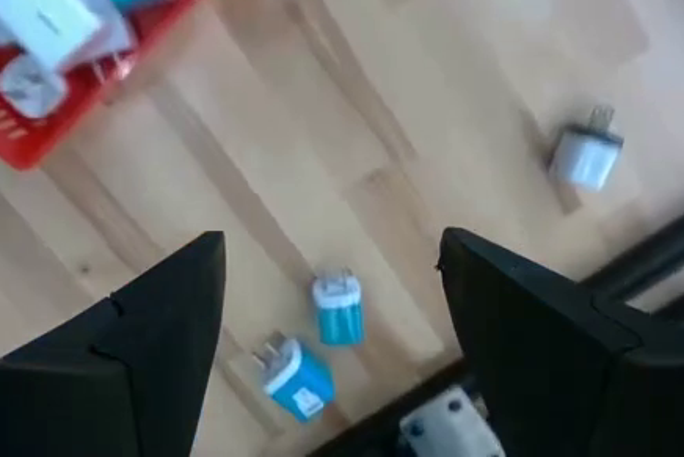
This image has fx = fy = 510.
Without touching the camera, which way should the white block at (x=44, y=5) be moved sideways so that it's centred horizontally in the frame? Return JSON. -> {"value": "right"}
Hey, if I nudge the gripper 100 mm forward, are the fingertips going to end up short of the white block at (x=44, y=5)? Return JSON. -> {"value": true}
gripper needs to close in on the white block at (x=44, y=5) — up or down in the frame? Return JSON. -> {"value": "up"}
